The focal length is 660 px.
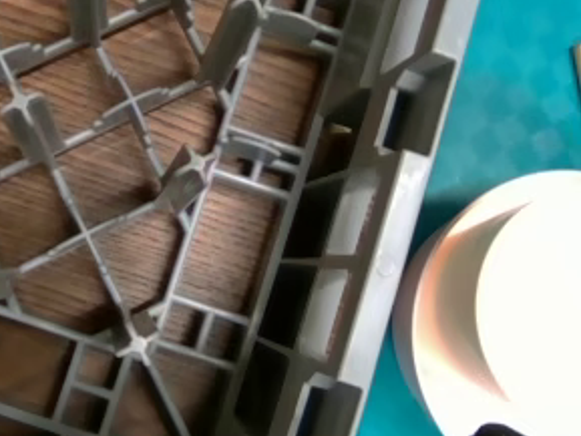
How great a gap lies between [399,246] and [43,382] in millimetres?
154

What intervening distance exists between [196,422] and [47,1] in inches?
7.32

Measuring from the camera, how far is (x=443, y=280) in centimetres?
23.6

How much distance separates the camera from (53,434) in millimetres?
239

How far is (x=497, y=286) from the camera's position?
0.680 ft

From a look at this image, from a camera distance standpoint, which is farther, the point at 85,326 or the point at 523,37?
the point at 523,37

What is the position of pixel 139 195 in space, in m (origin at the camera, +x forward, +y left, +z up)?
(0.266, 0.063, 0.009)

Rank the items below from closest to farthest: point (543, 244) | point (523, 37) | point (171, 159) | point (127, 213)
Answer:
point (543, 244)
point (127, 213)
point (171, 159)
point (523, 37)

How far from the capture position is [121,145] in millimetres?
264

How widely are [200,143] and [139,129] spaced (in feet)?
0.11

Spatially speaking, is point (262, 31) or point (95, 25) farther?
point (262, 31)

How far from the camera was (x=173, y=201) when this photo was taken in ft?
0.78

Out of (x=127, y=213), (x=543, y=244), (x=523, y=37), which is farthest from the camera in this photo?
(x=523, y=37)

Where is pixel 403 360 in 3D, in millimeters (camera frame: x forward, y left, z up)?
(265, -41, -55)

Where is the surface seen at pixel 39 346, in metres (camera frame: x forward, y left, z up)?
(0.250, 0.101, -0.052)

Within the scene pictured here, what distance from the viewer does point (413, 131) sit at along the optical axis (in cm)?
20.2

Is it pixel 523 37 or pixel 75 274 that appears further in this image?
pixel 523 37

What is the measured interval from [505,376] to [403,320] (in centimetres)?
5.9

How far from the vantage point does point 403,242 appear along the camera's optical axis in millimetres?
186

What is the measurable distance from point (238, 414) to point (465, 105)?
165 millimetres

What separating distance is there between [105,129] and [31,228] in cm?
5.1

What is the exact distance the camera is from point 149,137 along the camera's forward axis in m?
0.25

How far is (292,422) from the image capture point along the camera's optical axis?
0.20 m
